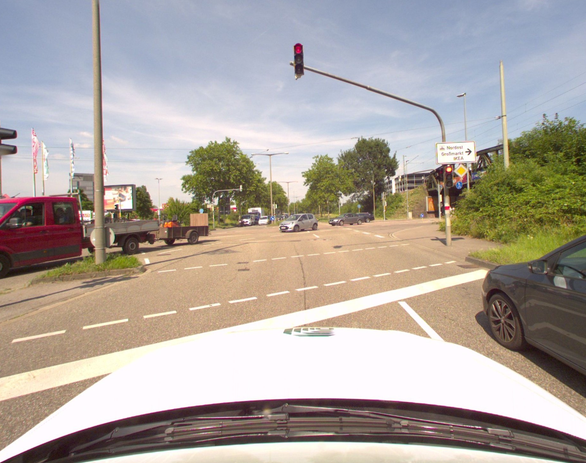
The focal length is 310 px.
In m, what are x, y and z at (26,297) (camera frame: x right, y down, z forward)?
(-5.24, 1.26, 6.42)

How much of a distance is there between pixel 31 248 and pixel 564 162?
2482cm

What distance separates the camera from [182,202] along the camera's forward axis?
2097 inches

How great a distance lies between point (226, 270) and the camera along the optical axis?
850 cm

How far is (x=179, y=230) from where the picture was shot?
623 inches

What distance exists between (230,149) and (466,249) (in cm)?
4110

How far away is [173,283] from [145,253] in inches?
286

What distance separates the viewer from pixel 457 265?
8.30 m

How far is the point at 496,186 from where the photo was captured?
51.2 ft

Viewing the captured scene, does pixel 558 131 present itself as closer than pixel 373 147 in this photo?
Yes

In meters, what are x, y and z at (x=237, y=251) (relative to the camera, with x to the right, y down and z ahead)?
(-2.23, 0.77, 12.84)

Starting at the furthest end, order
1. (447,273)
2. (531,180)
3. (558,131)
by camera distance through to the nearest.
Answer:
(558,131) → (531,180) → (447,273)

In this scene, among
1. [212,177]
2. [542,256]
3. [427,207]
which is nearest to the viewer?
[542,256]

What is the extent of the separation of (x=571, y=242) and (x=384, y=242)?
11.8 m

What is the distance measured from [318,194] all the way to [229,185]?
31447mm

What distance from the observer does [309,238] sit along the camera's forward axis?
17.7 meters

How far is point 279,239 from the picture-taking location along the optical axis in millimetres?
17815

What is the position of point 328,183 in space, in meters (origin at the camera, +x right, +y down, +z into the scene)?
(6.64, -8.58, 55.68)

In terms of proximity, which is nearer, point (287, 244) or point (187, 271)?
point (187, 271)

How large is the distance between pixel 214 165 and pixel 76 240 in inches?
1408

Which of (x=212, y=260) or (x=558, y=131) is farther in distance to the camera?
(x=558, y=131)

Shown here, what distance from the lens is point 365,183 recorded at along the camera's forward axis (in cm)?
6236

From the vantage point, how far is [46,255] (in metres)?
9.77
